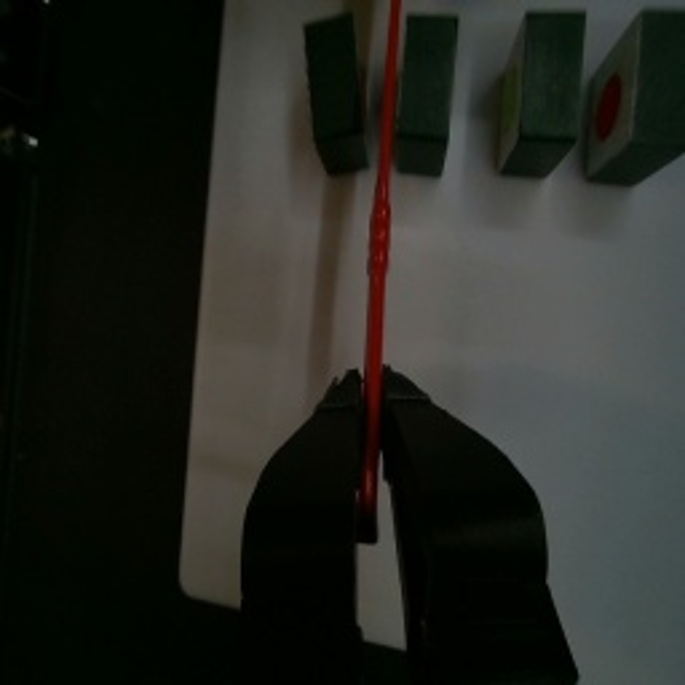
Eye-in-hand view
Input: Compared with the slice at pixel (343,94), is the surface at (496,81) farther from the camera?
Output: Yes
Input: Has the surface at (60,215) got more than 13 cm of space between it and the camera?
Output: Yes
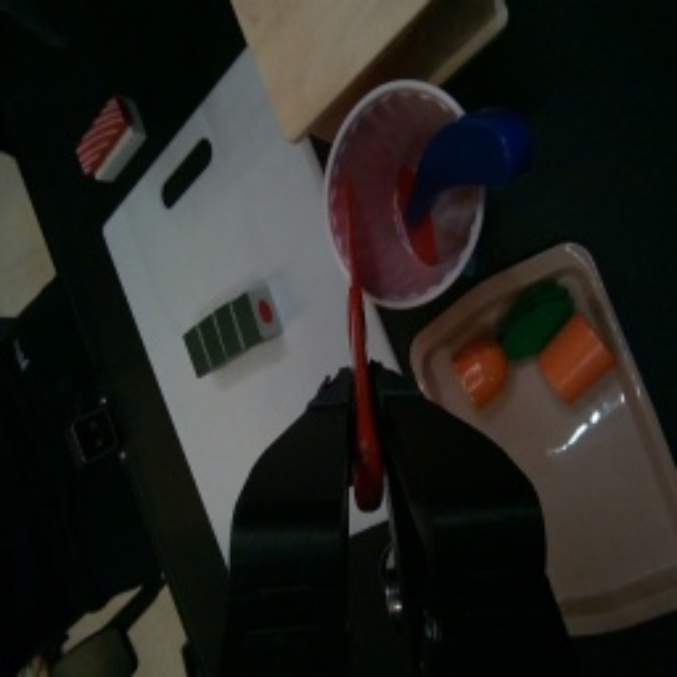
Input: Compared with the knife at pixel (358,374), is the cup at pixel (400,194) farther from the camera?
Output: Yes
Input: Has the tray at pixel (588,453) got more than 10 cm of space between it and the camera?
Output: Yes
